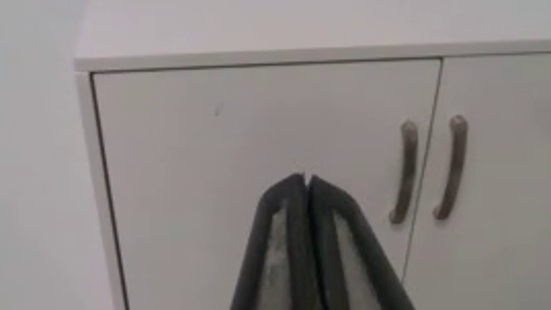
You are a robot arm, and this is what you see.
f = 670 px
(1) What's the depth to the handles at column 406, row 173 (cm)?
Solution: It's roughly 58.4cm from the lens.
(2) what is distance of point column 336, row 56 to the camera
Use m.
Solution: It's about 0.525m away.
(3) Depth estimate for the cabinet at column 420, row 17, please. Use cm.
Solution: Looks like 57.4cm.
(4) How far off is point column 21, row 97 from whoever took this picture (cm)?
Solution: The camera is 83.1cm from point column 21, row 97.
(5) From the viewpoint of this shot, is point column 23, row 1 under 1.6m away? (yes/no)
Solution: Yes.
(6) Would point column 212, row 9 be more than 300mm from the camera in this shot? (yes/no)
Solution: Yes.
